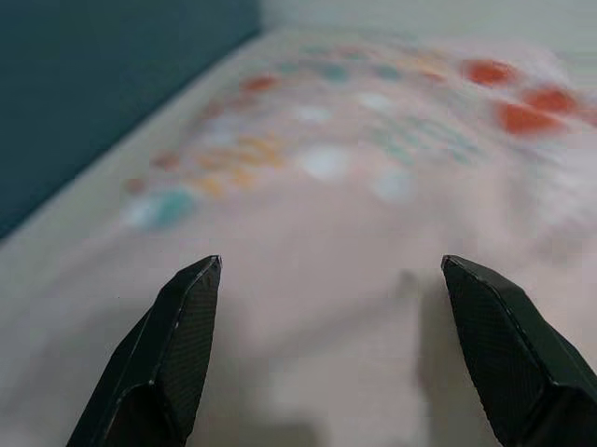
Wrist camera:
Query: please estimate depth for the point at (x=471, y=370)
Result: The depth is 9.1 centimetres.
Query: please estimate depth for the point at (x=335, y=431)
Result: The depth is 9.7 centimetres.
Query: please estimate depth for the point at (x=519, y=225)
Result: The depth is 13.3 centimetres.
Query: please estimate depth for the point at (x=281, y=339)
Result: The depth is 11.0 centimetres.
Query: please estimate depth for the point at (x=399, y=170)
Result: The depth is 16.3 centimetres.
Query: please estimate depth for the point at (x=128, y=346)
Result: The depth is 7.2 centimetres.
